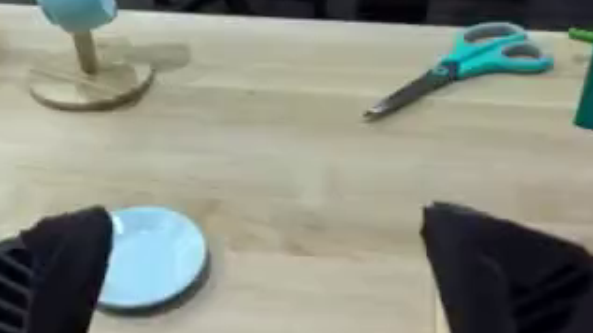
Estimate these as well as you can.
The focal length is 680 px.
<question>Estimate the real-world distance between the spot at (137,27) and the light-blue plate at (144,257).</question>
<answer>~0.304 m</answer>
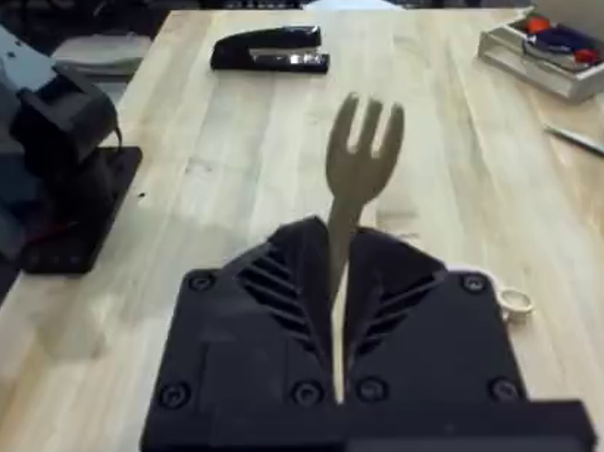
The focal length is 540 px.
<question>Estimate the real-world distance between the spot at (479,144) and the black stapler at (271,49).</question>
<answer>~0.345 m</answer>
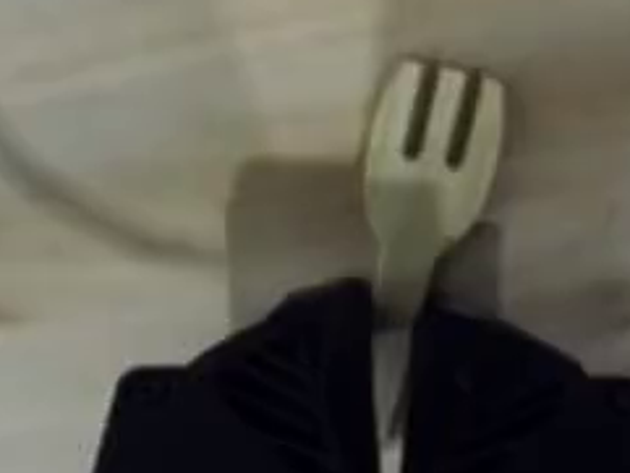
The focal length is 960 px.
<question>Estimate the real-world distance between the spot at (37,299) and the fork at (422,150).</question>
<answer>~0.089 m</answer>
